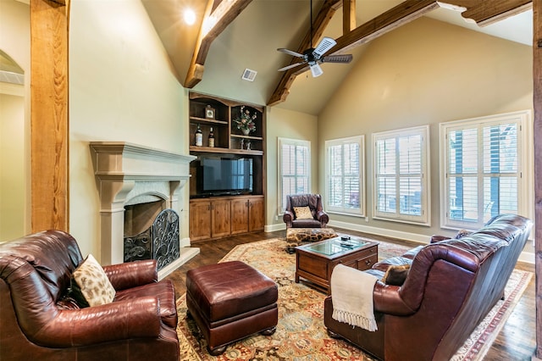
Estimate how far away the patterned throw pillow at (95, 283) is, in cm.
154.7
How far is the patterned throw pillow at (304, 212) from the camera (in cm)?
524.6
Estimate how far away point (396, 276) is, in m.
1.69
